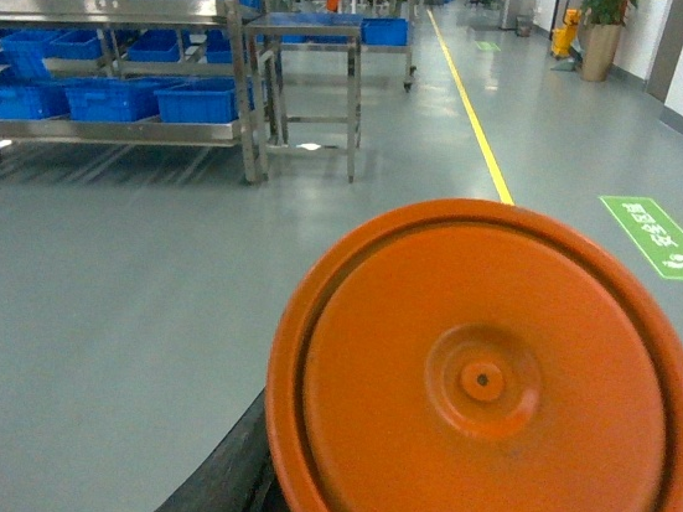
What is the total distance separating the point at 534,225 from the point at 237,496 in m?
0.055

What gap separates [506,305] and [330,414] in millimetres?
29

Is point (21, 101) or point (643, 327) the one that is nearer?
point (643, 327)

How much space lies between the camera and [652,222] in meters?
2.280

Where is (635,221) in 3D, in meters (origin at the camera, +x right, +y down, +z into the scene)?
(1.389, -0.164, 2.294)

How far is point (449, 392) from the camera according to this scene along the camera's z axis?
0.233 feet

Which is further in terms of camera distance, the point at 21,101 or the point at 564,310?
the point at 21,101

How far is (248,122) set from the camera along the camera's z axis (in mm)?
2471

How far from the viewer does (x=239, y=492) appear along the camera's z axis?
6.8 cm

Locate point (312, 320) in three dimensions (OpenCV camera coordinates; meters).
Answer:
(-0.004, 0.009, 0.070)

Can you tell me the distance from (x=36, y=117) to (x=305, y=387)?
2.945 m

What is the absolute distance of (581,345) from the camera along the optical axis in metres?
0.067

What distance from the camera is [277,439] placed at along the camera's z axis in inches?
2.69

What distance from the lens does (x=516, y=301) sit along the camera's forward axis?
6.9 centimetres

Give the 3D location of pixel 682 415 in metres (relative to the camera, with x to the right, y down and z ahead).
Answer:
(0.045, 0.021, 0.064)

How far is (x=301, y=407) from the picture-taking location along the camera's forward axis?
0.070 meters

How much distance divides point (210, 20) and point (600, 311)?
234.0 centimetres

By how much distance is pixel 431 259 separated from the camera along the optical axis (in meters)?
0.069

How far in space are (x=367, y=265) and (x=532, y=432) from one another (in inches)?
1.28

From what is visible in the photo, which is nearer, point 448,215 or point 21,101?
point 448,215
